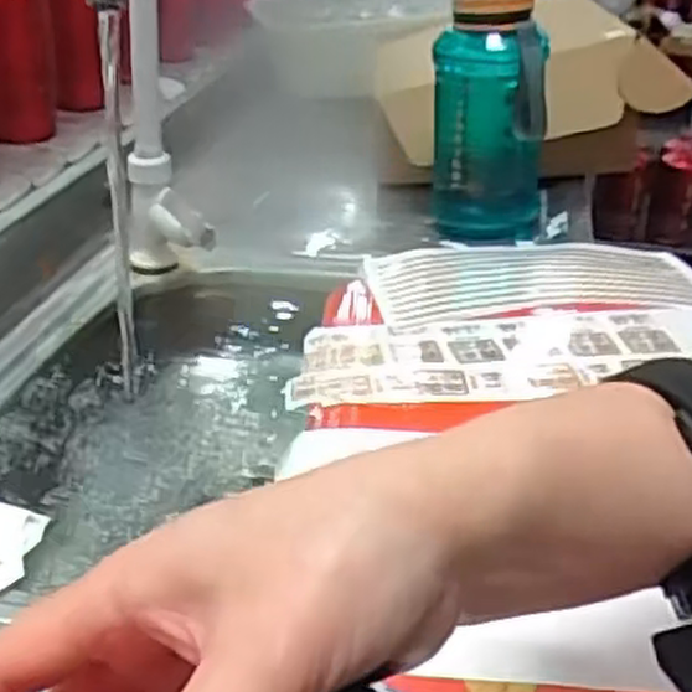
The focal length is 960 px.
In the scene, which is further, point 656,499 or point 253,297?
point 253,297

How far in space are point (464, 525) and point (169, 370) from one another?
46.2 cm

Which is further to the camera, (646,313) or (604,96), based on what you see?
(604,96)

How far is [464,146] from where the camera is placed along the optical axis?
85.7 centimetres

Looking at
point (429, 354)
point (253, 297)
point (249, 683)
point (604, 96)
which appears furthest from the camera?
point (604, 96)

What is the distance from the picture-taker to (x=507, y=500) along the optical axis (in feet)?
0.80

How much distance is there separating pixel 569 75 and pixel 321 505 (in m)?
0.79

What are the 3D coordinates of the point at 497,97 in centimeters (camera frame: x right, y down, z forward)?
(12.9, -21.3, 84.9)

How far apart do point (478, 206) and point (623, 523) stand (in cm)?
62.6

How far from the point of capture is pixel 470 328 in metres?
0.67

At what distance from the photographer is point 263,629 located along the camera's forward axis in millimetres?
207

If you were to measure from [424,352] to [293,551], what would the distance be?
42.9cm

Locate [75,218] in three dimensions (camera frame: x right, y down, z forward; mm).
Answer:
(-244, -114, 851)

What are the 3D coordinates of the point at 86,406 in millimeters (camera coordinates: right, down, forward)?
(-170, 39, 615)

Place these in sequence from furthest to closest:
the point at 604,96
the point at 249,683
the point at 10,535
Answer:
the point at 604,96 → the point at 10,535 → the point at 249,683

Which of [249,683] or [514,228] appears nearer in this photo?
[249,683]

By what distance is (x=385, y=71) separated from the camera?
4.353 feet

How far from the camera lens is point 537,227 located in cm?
87.7

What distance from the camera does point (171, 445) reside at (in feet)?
1.92

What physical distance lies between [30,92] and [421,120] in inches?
16.33

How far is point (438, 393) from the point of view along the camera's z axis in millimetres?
592

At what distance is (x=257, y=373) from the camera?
0.71 metres

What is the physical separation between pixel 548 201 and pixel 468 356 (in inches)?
13.87
